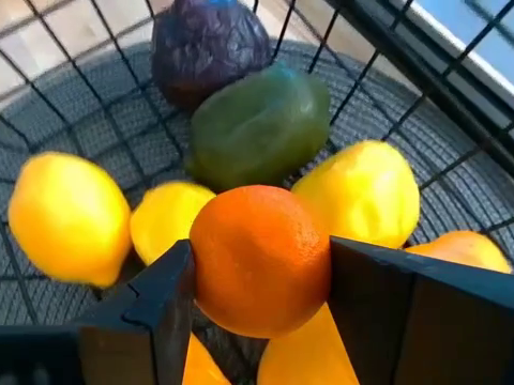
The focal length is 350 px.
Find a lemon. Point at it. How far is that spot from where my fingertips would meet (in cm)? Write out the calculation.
Where the fingertips would meet: pixel (258, 252), depth ≈ 10.9 cm
Lemon: pixel (69, 208), depth ≈ 15.1 cm
Ahead = object depth − fingertip depth = 15.1 − 10.9 = 4.2 cm
Right of the fingertips ≈ -7.8 cm
Down from the fingertips ≈ -1.2 cm
Total distance = √(ahead² + right² + down²) = √(4.2² + (-7.8)² + (-1.2)²) = 8.9 cm
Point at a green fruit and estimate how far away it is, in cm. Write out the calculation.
Position in the image: (258, 133)
Edge pixels: (187, 167), (329, 96)
Apparent span = √((329 − 187)² + (167 − 96)²) = 159 px
Real span ≈ 7.7 cm
Depth = focal length × real span / apparent span = 350 × 7.7 / 159 = 16.9 cm
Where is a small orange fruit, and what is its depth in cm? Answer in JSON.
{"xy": [199, 365], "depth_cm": 12.7}
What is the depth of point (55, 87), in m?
0.227
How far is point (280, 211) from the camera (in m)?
0.097
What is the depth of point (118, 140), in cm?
21.2
